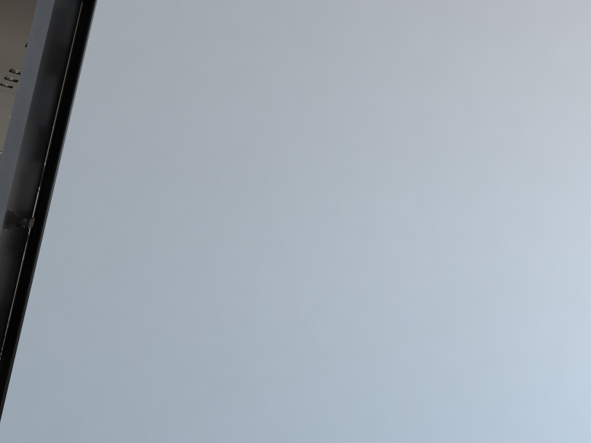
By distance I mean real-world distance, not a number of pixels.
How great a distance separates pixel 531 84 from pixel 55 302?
1.25 meters

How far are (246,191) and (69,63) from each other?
167 centimetres

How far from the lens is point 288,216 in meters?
1.54

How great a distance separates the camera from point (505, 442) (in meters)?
1.74

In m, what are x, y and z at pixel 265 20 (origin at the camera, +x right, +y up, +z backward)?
(-0.06, 0.44, -1.51)

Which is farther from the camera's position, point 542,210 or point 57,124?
point 57,124

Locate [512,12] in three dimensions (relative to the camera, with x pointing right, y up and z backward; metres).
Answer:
(0.56, 0.54, -1.69)

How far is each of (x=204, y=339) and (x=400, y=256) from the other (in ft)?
1.65

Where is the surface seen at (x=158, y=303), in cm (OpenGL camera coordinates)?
(-29, -17, -147)

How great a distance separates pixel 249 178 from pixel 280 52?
0.29 metres

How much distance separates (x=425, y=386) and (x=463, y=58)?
83 centimetres

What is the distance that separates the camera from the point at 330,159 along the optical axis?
1562 mm

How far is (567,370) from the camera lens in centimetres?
179

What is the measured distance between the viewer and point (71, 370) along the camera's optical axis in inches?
56.0

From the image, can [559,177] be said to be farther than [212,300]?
Yes

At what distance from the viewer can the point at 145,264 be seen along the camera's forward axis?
145cm

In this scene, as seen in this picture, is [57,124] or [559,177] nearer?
[559,177]

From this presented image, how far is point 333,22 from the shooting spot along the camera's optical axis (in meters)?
1.55

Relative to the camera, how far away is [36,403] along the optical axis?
141 cm

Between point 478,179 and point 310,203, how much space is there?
17.9 inches

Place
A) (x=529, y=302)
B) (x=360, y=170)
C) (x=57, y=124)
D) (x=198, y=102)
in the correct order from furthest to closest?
(x=57, y=124), (x=529, y=302), (x=360, y=170), (x=198, y=102)

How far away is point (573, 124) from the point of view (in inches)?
69.3

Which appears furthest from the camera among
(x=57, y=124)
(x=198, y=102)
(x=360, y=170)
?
(x=57, y=124)
